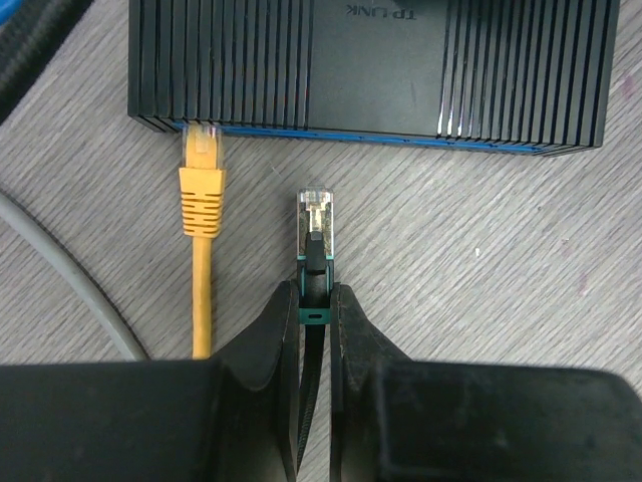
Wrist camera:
**Question:** How far away does point 74,244 sit from the point where this was shot? Answer in centimeters. Use a full sentence.
**Answer:** From the viewpoint of this photo, point 74,244 is 14.9 cm away.

**Question:** How far away does point 96,138 sit from the point where this was shot? Answer in centimeters. Use a full sentence.
**Answer:** From the viewpoint of this photo, point 96,138 is 14.6 cm away.

**Question:** How far away does point 73,324 sit from the point where this was shot? Answer in centimeters. Use a full sentence.
**Answer:** From the viewpoint of this photo, point 73,324 is 15.2 cm away.

**Question:** How far away does point 493,248 sit from the point where this was shot? Answer in centimeters. Use a full sentence.
**Answer:** From the viewpoint of this photo, point 493,248 is 15.9 cm away.

**Question:** How far away does point 54,137 sit from the point where this was shot? Answer in centimeters. Use a full sentence.
**Answer:** From the viewpoint of this photo, point 54,137 is 14.5 cm away.

**Question:** How far away does point 270,51 sit from the point where this was shot? Answer in centimeters. Use a full sentence.
**Answer:** From the viewpoint of this photo, point 270,51 is 12.3 cm away.

**Question:** Tell me the distance between point 449,70 and point 73,324. Answer in centimeters. Use a full sentence.
**Answer:** Measured in 3D, the distance from point 449,70 to point 73,324 is 15.1 cm.

**Question:** Where along the depth axis is point 449,70, counting from the camera? Answer in centimeters. Use a full sentence.
**Answer:** The camera sees point 449,70 at a depth of 12.8 cm.

